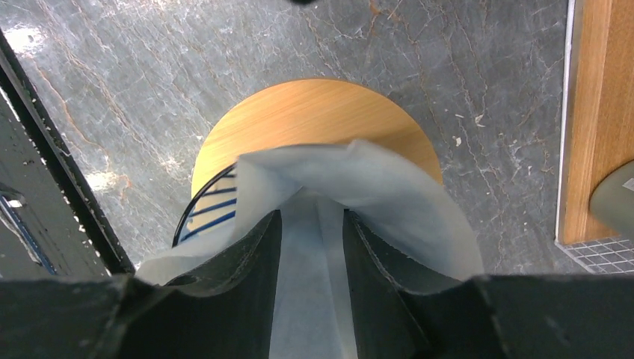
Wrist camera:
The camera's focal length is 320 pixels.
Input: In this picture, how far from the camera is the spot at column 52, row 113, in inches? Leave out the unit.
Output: 11.2
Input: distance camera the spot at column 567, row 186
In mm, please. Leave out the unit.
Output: 294
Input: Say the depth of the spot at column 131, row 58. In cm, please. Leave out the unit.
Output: 26.7
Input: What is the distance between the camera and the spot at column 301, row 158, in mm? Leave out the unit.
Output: 132
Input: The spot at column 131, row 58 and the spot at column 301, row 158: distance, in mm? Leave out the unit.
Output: 221
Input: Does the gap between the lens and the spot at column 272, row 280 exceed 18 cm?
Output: nope
